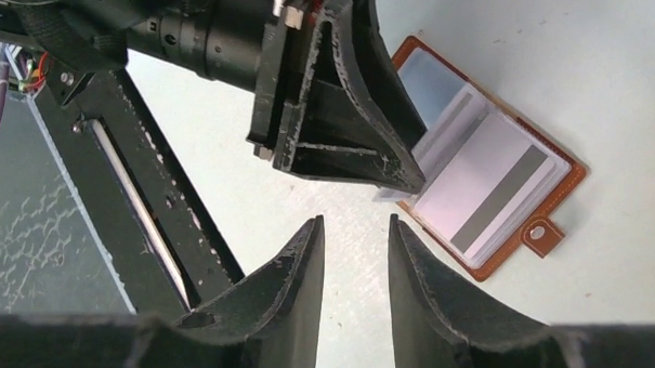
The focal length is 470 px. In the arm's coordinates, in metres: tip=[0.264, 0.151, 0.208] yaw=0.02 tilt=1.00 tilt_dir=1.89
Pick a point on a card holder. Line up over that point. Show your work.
Card holder: pixel (539, 235)
Spot straight below the gripper: (468, 211)
Error right in the image ≈ 0.045 m
Error up in the image ≈ -0.016 m
Image right, in the arm's axes = (cos(yaw), sin(yaw)) = (cos(0.02), sin(0.02)) = (1.000, 0.020)
Image up, in the arm's axes = (-sin(yaw), cos(yaw)) = (-0.020, 1.000)
Move = error right * image right + error up * image up = 0.045 * (1.000, 0.020) + (-0.016) * (-0.020, 1.000) = (0.045, -0.015) m
New position = tip + move = (0.264, 0.151) + (0.045, -0.015) = (0.309, 0.136) m
Length of the move = sqrt(0.045^2 + (-0.015)^2) = 0.047 m
Lined up before the move (within 0.02 m)? 0.047 >= 0.02, so no
